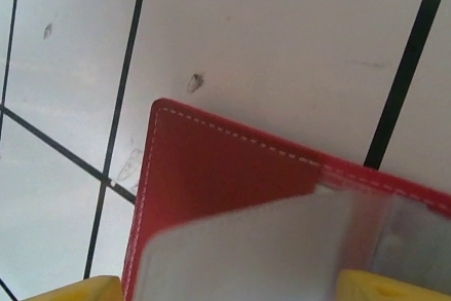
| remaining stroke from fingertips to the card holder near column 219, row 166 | 0.040 metres |
